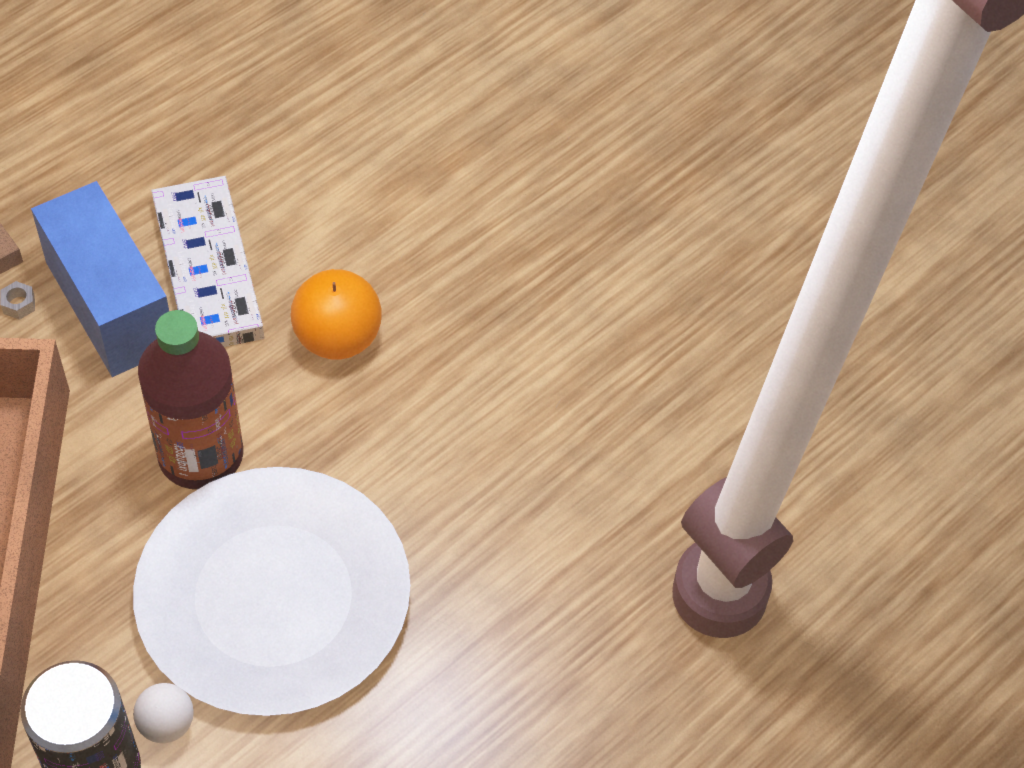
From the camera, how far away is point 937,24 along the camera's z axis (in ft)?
3.359

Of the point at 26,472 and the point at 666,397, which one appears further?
the point at 666,397

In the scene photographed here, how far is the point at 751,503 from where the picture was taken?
1.376 metres

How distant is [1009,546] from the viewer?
1.564 m

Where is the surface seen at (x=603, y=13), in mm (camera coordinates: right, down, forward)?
(84, -341, 1847)

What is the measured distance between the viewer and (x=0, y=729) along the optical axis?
1403mm

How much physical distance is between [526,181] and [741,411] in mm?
288

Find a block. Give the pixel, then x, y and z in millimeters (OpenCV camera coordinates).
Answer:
[101,274], at (-324, -86, 1581)

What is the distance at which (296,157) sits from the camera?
1.745m

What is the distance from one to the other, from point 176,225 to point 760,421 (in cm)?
59.2

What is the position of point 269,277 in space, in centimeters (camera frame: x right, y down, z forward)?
(-20.3, -8.9, 167.6)

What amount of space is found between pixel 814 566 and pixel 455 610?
28.0 centimetres

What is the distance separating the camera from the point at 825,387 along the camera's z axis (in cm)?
127.0

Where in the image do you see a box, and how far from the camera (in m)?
(208, 259), 1.659 m

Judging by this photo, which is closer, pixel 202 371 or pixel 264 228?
pixel 202 371

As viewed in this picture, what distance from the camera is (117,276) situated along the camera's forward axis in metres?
1.580

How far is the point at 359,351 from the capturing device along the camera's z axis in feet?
5.286

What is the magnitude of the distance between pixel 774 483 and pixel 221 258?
0.545 meters

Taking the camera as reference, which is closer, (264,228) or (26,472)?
(26,472)
